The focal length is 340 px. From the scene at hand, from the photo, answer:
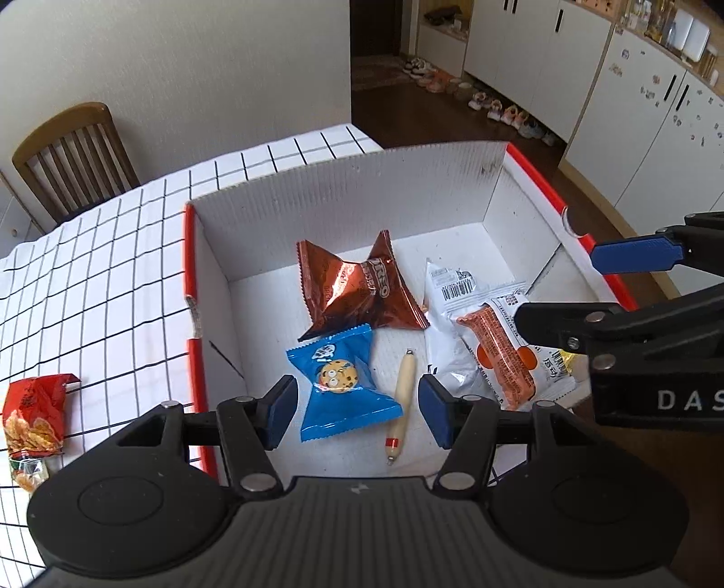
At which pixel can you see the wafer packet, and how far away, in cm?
(502, 353), 20.2 cm

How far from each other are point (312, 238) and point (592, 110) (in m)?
1.753

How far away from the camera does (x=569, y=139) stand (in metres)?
1.440

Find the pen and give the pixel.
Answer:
[402,398]

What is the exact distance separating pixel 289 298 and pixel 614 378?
0.873 feet

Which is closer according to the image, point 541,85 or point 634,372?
point 634,372

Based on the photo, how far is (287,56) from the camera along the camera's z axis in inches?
33.79

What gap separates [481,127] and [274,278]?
79.50 inches

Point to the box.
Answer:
[212, 289]

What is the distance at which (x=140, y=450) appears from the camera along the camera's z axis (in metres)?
0.061

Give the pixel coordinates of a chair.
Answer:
(73, 153)

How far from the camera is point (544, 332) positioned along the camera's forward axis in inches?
4.85

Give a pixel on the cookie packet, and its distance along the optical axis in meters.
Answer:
[342,385], 0.215 meters

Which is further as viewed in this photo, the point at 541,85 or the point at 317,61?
the point at 541,85

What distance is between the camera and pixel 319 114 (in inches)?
43.33

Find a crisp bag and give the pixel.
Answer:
(32, 412)

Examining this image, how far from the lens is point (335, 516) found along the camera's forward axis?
50 mm

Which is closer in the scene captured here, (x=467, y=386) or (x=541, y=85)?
(x=467, y=386)

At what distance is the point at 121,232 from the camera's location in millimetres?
352

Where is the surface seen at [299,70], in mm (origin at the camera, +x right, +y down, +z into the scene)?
(-195, -764, 921)

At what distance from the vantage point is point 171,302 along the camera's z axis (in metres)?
0.301

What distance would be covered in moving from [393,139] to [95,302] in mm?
1722

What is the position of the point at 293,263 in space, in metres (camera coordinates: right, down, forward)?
(-0.061, -0.036, 0.315)
